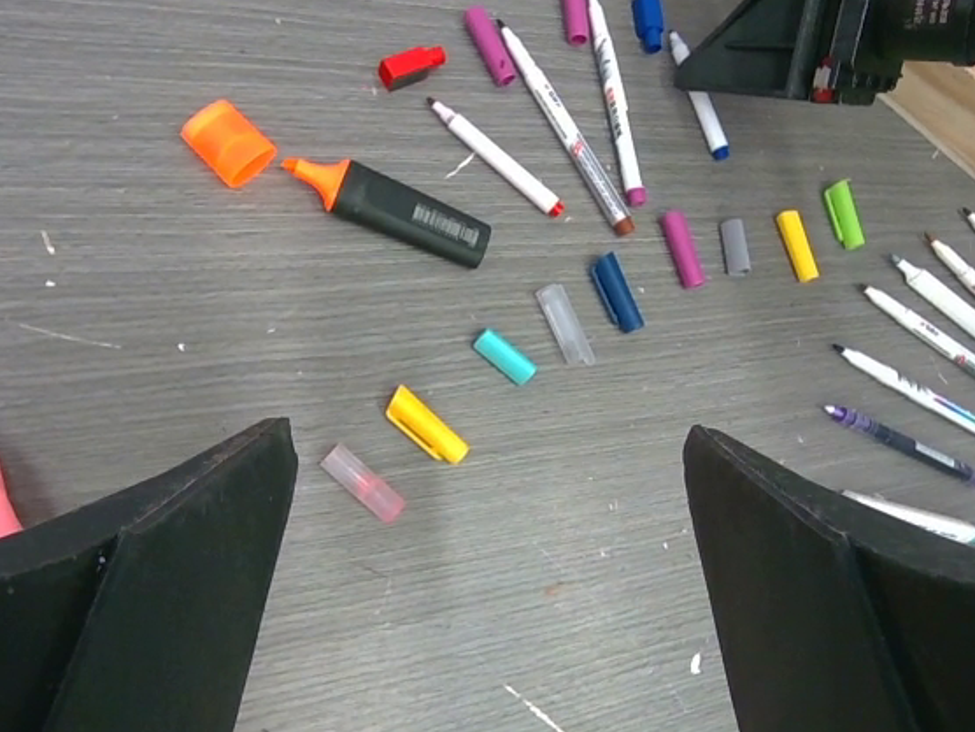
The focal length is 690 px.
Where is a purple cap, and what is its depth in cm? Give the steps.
Location: (484, 32)
Opposite edges: (471, 7), (509, 82)
Size in the image = √((509 - 471)² + (82 - 7)²) = 84 px
True size ≈ 4.5 cm
Depth = focal length · true size / size in the image = 690 · 4.5 / 84 = 37.0 cm
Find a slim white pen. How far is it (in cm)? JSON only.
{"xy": [702, 102], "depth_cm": 40.0}
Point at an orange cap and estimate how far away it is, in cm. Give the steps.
Location: (220, 132)
Opposite edges: (207, 162), (249, 122)
Size in the image = √((249 - 207)² + (162 - 122)²) = 58 px
True size ≈ 2.5 cm
Depth = focal length · true size / size in the image = 690 · 2.5 / 58 = 29.7 cm
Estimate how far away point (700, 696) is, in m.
0.33
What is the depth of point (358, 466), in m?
0.29
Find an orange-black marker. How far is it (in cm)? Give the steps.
Location: (355, 193)
Opposite edges: (284, 160), (484, 252)
Size in the image = √((484 - 284)² + (252 - 160)²) = 220 px
True size ≈ 10.0 cm
Depth = focal length · true size / size in the image = 690 · 10.0 / 220 = 31.4 cm
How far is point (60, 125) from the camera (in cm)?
28.9
